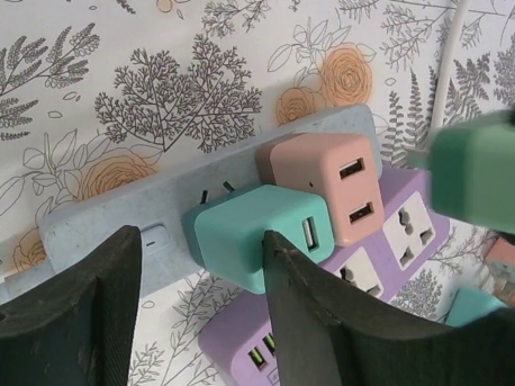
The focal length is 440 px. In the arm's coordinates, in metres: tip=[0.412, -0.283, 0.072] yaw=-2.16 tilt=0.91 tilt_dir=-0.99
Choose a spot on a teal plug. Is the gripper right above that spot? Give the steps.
Teal plug: at (252, 239)
Spot straight below the gripper: (162, 223)
Error right in the picture: about 0.015 m
Error up in the picture: about -0.001 m
Picture right, in the arm's axes = (cos(yaw), sin(yaw)) = (cos(-2.16), sin(-2.16)) = (-0.556, -0.831)
Picture up, in the arm's axes = (-sin(yaw), cos(yaw)) = (0.831, -0.556)
Move = error right * picture right + error up * picture up = 0.015 * (-0.556, -0.831) + (-0.001) * (0.831, -0.556) = (-0.009, -0.012) m
New position = tip + move = (0.412, -0.283) + (-0.009, -0.012) = (0.403, -0.295) m
Distance to move = sqrt((-0.009)^2 + (-0.012)^2) = 0.015 m
Lined up (within 0.02 m)? 0.015 < 0.02, so yes
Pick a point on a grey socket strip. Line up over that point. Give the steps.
Grey socket strip: at (100, 215)
Spot straight below the gripper: (162, 223)
Error right in the picture: about -0.026 m
Error up in the picture: about 0.004 m
Picture right, in the arm's axes = (cos(yaw), sin(yaw)) = (cos(-2.16), sin(-2.16)) = (-0.556, -0.831)
Picture up, in the arm's axes = (-sin(yaw), cos(yaw)) = (0.831, -0.556)
Move = error right * picture right + error up * picture up = -0.026 * (-0.556, -0.831) + 0.004 * (0.831, -0.556) = (0.018, 0.019) m
New position = tip + move = (0.412, -0.283) + (0.018, 0.019) = (0.430, -0.264) m
Distance to move = sqrt(0.018^2 + 0.019^2) = 0.026 m
Lined up before the move (within 0.02 m)? 0.026 >= 0.02, so no
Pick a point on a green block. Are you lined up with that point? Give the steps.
Green block: at (499, 171)
Spot straight below the gripper: (162, 223)
Error right in the picture: about 0.054 m
Error up in the picture: about 0.023 m
Picture right, in the arm's axes = (cos(yaw), sin(yaw)) = (cos(-2.16), sin(-2.16)) = (-0.556, -0.831)
Picture up, in the arm's axes = (-sin(yaw), cos(yaw)) = (0.831, -0.556)
Move = error right * picture right + error up * picture up = 0.054 * (-0.556, -0.831) + 0.023 * (0.831, -0.556) = (-0.011, -0.058) m
New position = tip + move = (0.412, -0.283) + (-0.011, -0.058) = (0.401, -0.341) m
Distance to move = sqrt((-0.011)^2 + (-0.058)^2) = 0.059 m
Lined up (within 0.02 m)? 0.059 >= 0.02, so no
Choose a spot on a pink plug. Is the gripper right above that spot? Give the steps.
Pink plug: at (325, 181)
Spot straight below the gripper: (162, 223)
Error right in the picture: about 0.047 m
Error up in the picture: about 0.018 m
Picture right, in the arm's axes = (cos(yaw), sin(yaw)) = (cos(-2.16), sin(-2.16)) = (-0.556, -0.831)
Picture up, in the arm's axes = (-sin(yaw), cos(yaw)) = (0.831, -0.556)
Move = error right * picture right + error up * picture up = 0.047 * (-0.556, -0.831) + 0.018 * (0.831, -0.556) = (-0.011, -0.049) m
New position = tip + move = (0.412, -0.283) + (-0.011, -0.049) = (0.401, -0.332) m
Distance to move = sqrt((-0.011)^2 + (-0.049)^2) = 0.050 m
Lined up (within 0.02 m)? 0.050 >= 0.02, so no
